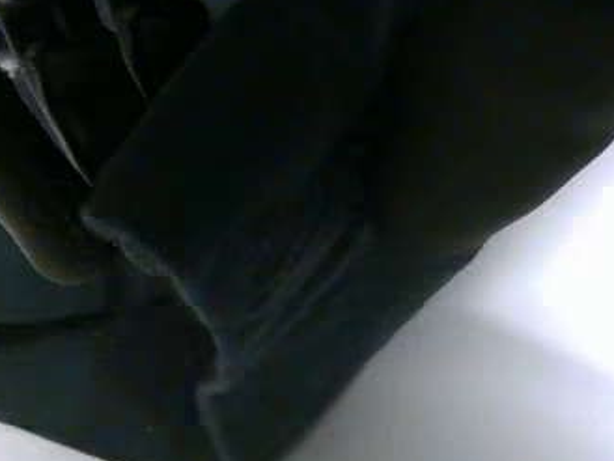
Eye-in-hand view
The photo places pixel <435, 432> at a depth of 22.1 cm.
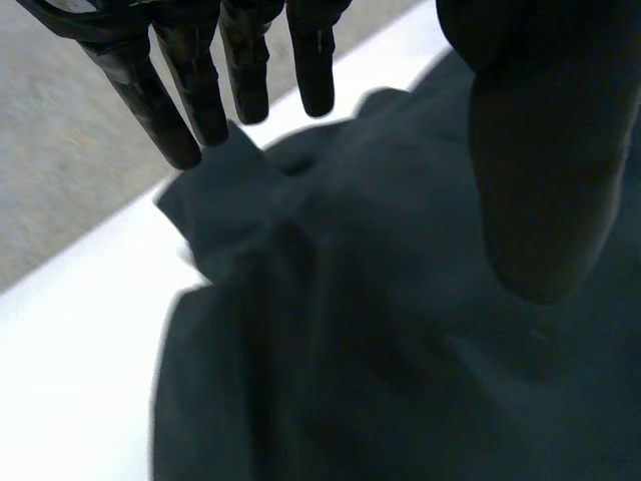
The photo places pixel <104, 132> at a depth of 60.8 cm.
